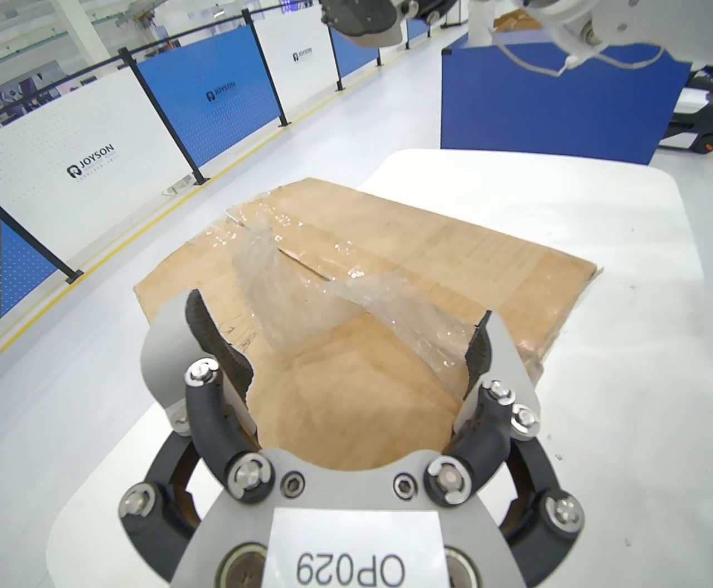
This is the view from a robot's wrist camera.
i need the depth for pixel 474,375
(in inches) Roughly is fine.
4 in

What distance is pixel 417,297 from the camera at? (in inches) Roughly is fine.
7 in

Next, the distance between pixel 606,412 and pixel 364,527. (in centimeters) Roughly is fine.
32 cm

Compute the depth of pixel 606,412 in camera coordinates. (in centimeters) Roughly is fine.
24 cm

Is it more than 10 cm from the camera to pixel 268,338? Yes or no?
Yes

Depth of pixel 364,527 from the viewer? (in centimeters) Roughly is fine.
5 cm

